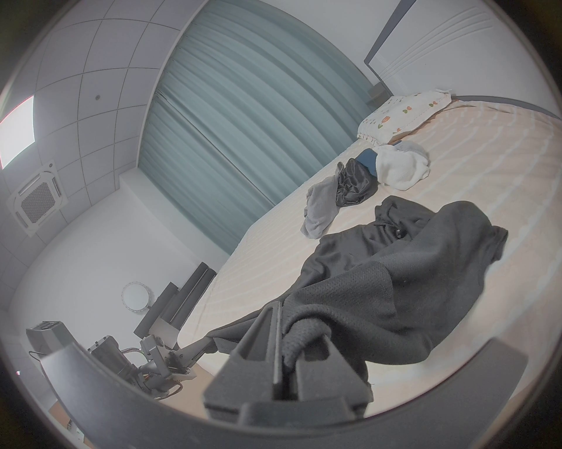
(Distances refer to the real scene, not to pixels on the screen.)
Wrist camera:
**Let me check the distance from the point at [278, 87] to the point at [173, 231].**
about 2700 mm

**In this image, which is closer: the point at [253, 253] or the point at [278, 87]?**
the point at [253, 253]

**Tell me which of the point at [307, 167] and the point at [340, 243] is more distant from the lens.**
the point at [307, 167]

**How far away from the viewer does the point at [173, 231] sit?**
about 2390 mm

**So how far away from us is the point at [145, 235] in this picture?**
about 2266 mm

**Say the depth of the point at [327, 184].**
about 516 mm

**How far from the point at [340, 243] is the point at [253, 253]?**
about 677 mm

